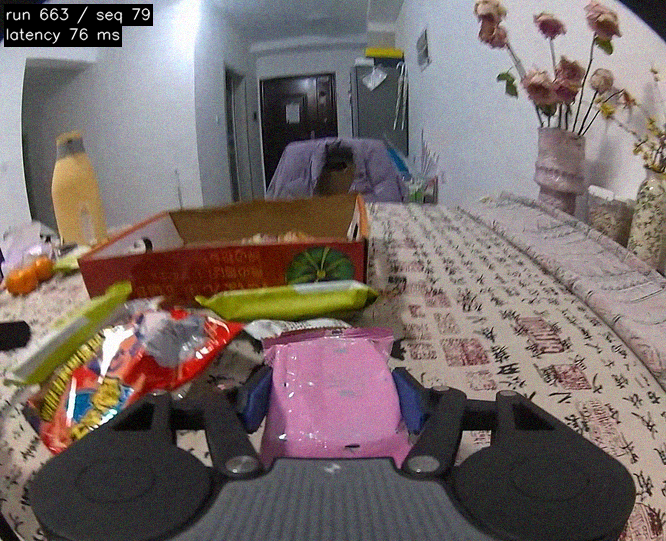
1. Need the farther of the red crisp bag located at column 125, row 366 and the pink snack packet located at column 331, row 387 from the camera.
Farther: the red crisp bag
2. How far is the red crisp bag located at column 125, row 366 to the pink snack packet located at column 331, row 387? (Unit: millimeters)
About 128 millimeters apart.
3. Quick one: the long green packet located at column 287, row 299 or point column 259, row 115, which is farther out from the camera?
Point column 259, row 115 is further.
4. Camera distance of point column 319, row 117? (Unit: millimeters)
Depth: 4103 millimeters.
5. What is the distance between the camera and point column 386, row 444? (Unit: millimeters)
103 millimeters.
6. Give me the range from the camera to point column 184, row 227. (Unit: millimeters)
466 millimeters from the camera.
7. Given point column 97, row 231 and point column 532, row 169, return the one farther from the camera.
Point column 532, row 169 is the more distant one.
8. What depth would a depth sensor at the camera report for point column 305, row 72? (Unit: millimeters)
Estimated at 3703 millimeters.
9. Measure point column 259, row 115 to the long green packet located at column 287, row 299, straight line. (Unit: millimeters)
Somewhere around 4912 millimeters.
